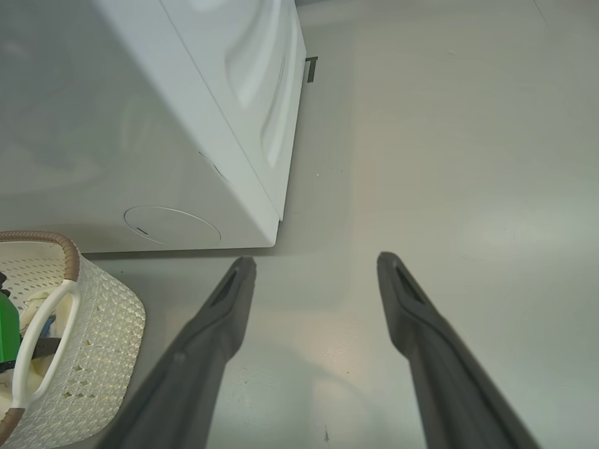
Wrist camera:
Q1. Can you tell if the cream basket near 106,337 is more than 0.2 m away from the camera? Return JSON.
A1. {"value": true}

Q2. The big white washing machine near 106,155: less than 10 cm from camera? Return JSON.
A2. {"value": false}

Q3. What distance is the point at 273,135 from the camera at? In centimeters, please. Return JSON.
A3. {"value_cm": 39.6}

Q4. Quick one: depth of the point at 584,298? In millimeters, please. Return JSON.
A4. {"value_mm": 297}

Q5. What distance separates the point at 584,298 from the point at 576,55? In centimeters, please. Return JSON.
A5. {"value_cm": 42.4}

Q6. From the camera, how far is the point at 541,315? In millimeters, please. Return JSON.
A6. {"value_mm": 298}

